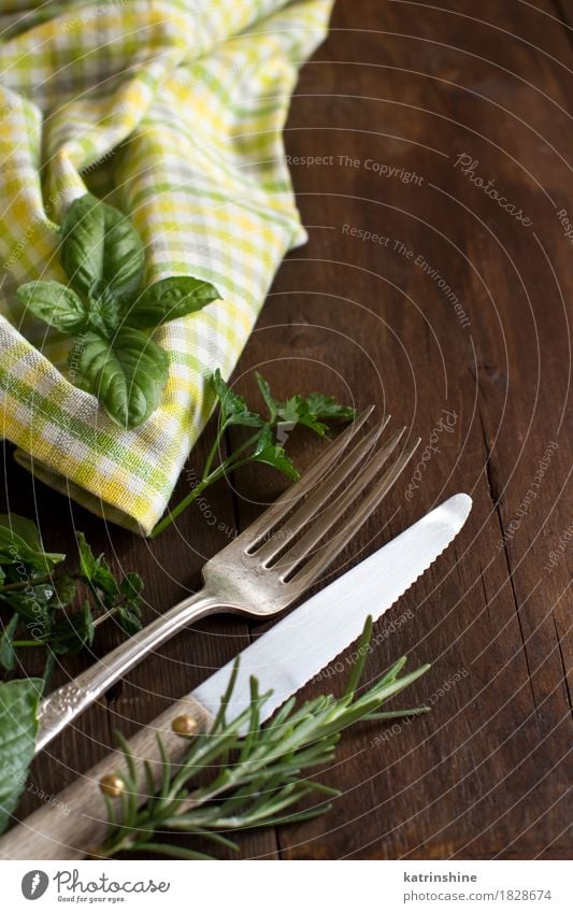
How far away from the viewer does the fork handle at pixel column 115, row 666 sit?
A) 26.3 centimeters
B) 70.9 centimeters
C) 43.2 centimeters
C
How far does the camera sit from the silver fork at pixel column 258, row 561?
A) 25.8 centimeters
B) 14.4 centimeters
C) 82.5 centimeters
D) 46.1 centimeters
D
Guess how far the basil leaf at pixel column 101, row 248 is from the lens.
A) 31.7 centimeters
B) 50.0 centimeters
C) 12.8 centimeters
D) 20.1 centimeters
B
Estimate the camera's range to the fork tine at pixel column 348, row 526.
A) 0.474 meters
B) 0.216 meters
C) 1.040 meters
A
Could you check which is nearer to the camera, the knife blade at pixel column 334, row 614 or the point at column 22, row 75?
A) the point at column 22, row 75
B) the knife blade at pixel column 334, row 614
B
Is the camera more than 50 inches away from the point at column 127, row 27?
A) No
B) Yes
A
